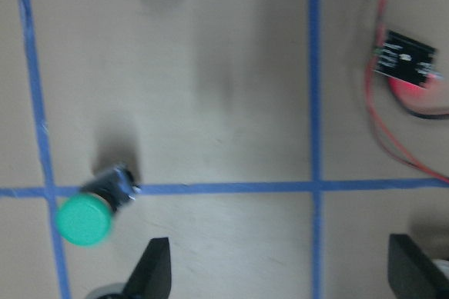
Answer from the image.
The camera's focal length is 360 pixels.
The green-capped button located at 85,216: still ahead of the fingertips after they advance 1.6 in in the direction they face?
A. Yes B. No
A.
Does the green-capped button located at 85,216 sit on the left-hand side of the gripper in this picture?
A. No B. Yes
B.
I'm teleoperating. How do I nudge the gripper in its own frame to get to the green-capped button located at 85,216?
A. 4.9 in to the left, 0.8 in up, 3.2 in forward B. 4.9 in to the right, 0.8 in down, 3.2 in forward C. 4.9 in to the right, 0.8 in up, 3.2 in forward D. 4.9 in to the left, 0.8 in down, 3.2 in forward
D.
